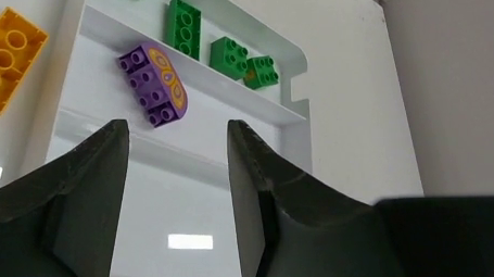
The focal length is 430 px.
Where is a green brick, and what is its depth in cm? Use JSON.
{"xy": [227, 54], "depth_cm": 40.1}
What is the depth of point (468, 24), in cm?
71.2
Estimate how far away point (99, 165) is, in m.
0.10
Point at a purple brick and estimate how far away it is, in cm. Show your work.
Location: (152, 78)
Edges: (136, 48), (174, 119)
Size in pixels = sqrt((174 - 136)^2 + (119 - 48)^2) = 81 px
True size: about 6.1 cm
Distance from the camera = focal length * true size / size in pixels = 430 * 6.1 / 81 = 32.4 cm
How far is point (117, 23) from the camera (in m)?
0.31
